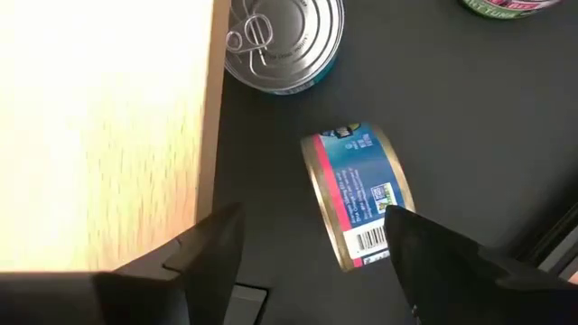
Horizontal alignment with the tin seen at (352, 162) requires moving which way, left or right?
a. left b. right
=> b
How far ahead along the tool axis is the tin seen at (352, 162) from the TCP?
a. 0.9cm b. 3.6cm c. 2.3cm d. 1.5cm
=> b
